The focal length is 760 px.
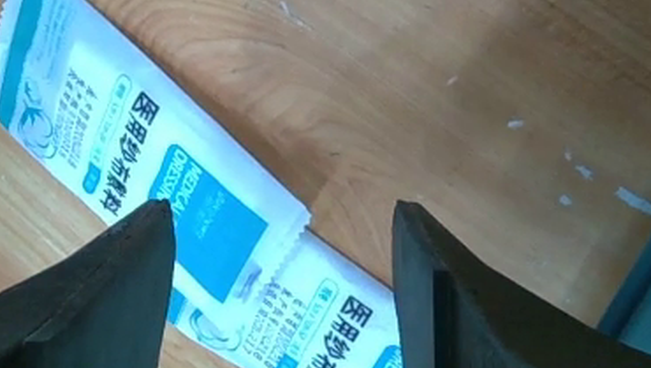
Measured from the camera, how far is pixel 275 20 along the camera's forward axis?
0.16 m

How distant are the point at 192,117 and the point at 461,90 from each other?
0.220ft

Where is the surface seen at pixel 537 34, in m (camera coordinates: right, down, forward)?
(0.039, -0.027, 0.137)

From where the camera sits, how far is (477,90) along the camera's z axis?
0.15 m

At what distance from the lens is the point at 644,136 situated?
136 millimetres

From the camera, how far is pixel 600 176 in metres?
0.14

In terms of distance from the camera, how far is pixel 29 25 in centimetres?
20.1

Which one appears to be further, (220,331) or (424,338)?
(220,331)

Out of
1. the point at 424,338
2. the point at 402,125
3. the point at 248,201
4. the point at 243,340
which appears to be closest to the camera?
the point at 424,338

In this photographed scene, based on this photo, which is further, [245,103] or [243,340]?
[243,340]

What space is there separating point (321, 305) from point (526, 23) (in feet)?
0.29

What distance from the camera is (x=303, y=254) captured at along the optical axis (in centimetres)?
18.7

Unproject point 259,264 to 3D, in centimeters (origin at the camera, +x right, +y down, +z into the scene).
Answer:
(-1.6, 2.0, 18.9)

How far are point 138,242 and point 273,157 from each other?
0.221 ft

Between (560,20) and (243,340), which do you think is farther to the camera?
(243,340)

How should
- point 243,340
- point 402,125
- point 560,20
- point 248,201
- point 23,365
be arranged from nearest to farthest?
point 23,365 < point 560,20 < point 402,125 < point 248,201 < point 243,340

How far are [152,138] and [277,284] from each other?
4.9 cm

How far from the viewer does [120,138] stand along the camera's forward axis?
0.20m

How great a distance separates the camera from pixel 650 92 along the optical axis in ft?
0.43

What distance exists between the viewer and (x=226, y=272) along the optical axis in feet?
0.65

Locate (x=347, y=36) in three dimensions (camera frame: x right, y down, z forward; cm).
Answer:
(0.4, -3.1, 15.6)

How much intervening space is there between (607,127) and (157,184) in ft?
0.36

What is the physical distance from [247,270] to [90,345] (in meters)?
0.10
